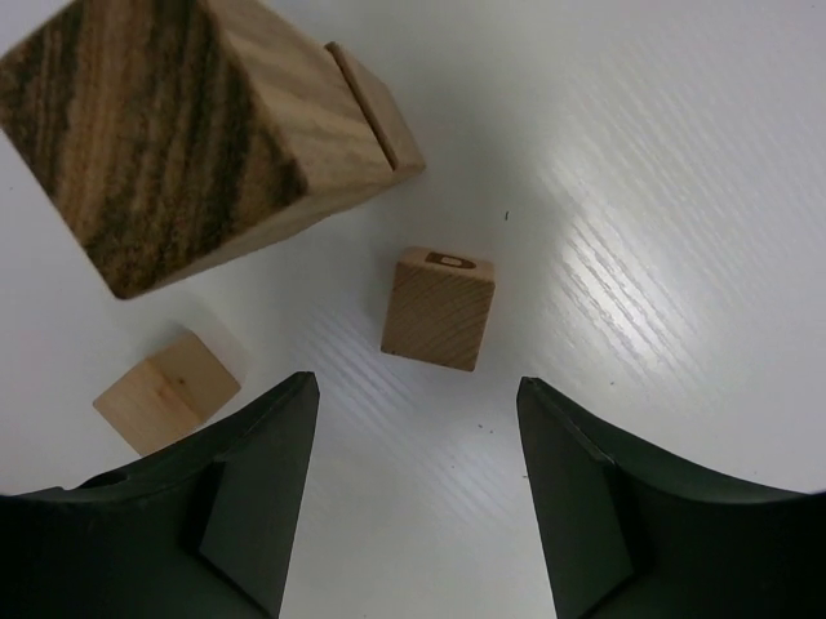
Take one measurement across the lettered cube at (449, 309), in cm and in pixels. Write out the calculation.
Actual span: about 2.9 cm
Edge pixels: (390, 297), (487, 318)
Span in pixels = sqrt((487 - 390)^2 + (318 - 297)^2) = 99 px
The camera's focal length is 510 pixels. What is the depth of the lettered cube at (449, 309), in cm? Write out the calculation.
Distance = focal length * actual span / span in pixels = 510 * 2.9 / 99 = 14.9 cm
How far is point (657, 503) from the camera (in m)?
0.062
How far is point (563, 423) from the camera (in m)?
0.104
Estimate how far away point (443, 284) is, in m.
0.149
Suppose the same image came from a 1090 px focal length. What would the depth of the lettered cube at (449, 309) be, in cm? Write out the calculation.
Distance = focal length * actual span / span in pixels = 1090 * 2.9 / 99 = 31.9 cm
